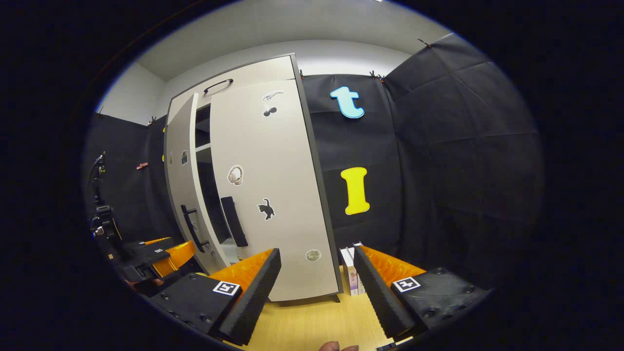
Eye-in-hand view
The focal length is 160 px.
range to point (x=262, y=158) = 35.6 centimetres
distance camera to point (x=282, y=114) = 35.5 centimetres
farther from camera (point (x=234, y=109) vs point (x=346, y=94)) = point (x=346, y=94)
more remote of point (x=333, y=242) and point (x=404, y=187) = point (x=404, y=187)
